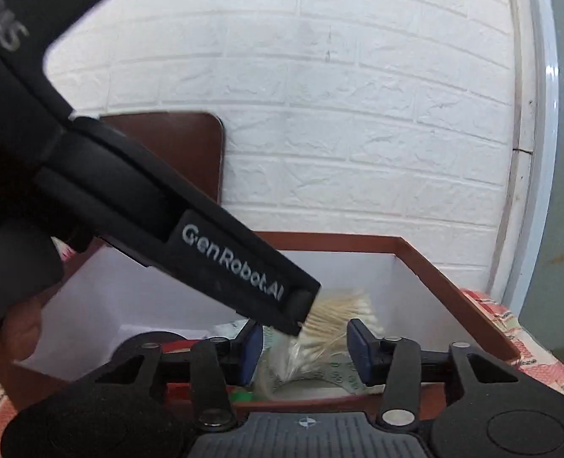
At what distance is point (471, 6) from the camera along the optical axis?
0.384m

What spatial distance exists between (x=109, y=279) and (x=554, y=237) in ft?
2.433

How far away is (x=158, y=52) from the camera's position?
41.7 cm

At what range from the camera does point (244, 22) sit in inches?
16.05

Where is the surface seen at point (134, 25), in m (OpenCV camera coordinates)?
(-0.258, -0.349, 0.405)

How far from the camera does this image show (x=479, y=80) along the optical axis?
1.359 feet

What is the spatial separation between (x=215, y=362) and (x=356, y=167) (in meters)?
0.420

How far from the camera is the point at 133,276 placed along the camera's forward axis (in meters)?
0.284

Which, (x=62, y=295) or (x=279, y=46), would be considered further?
(x=279, y=46)

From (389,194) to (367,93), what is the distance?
16.2 centimetres

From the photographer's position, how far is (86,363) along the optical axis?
208mm

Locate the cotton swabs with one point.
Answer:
(338,313)

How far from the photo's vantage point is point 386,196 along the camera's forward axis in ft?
1.527

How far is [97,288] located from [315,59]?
0.415m

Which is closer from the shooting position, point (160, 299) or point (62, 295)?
point (62, 295)

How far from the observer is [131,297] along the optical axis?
0.290 meters

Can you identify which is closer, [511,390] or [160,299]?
[511,390]

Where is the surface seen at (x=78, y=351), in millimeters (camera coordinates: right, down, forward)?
(-171, 96, 203)
